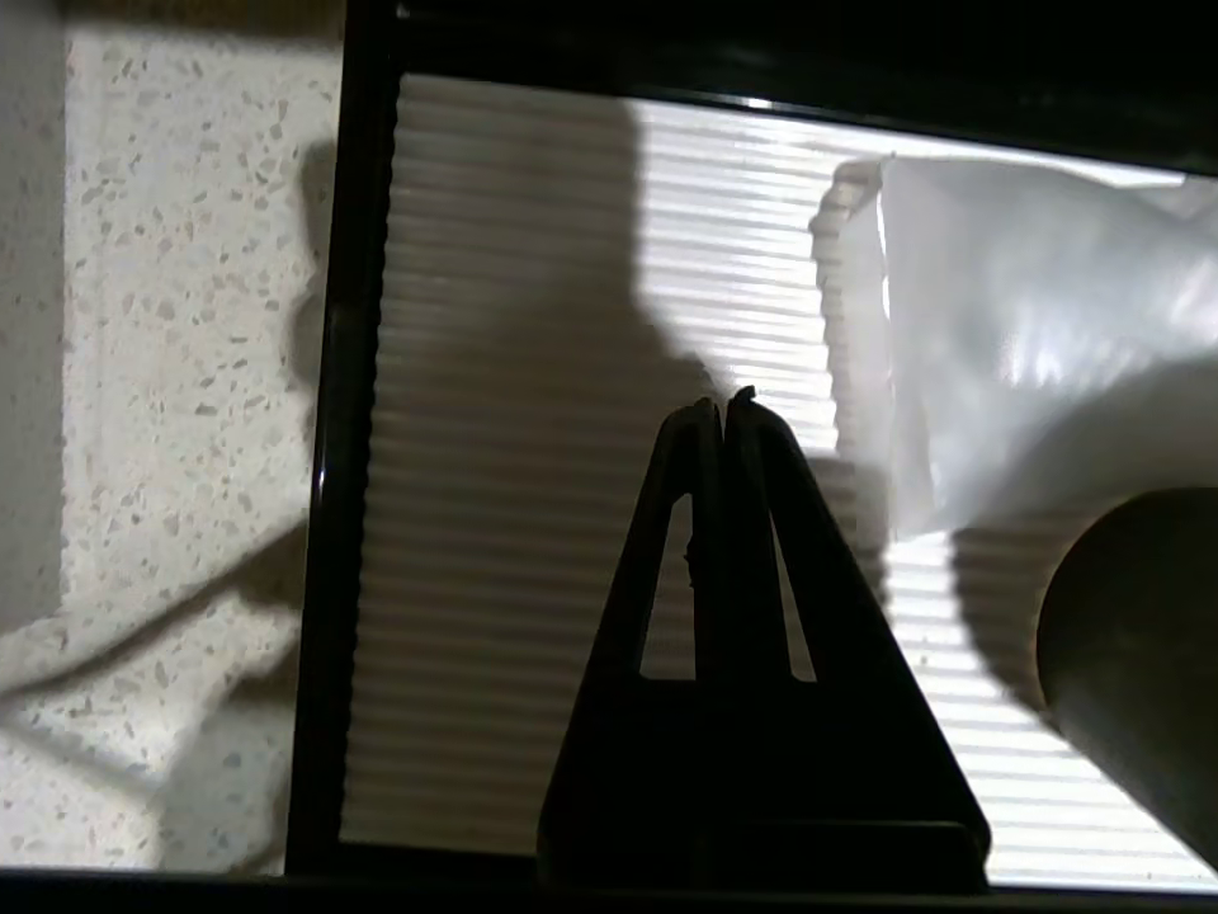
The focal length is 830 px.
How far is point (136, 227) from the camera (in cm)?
20.1
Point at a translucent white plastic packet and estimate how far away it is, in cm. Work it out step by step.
Position in the image: (1101, 347)
Opposite edges: (1076, 175), (1121, 494)
Apparent span = √((1121 - 1076)² + (494 - 175)²) = 322 px
True span ≈ 5.8 cm
Distance from the camera = focal length × true span / apparent span = 830 × 5.8 / 322 = 15.0 cm
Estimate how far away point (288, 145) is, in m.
0.202
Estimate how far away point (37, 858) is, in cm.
21.1
